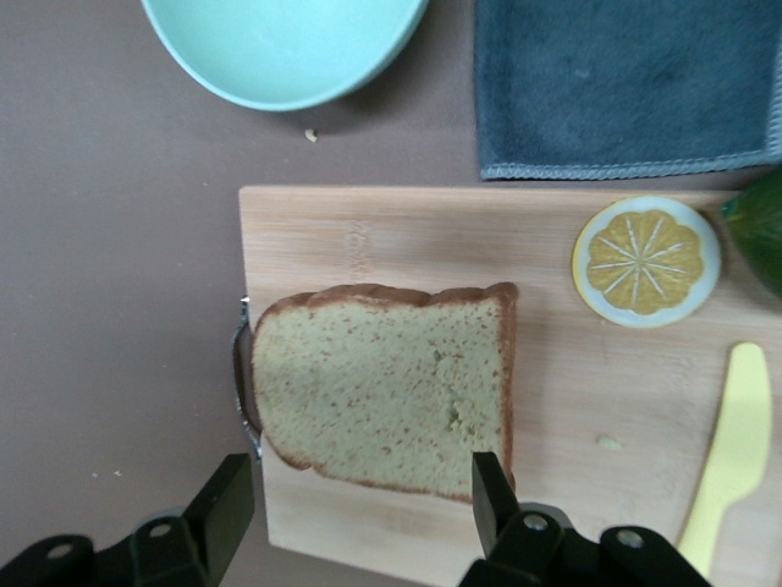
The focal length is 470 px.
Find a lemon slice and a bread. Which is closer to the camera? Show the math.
Lemon slice: pixel (648, 263), depth ≈ 20.5 cm
Bread: pixel (381, 384), depth ≈ 24.3 cm
Compare the depths: 20.5 < 24.3
Closer to the camera: lemon slice
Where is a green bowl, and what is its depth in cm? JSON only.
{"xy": [277, 55], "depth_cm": 22.6}
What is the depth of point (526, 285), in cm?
22.6
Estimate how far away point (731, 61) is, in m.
0.188
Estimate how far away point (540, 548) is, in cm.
10.0
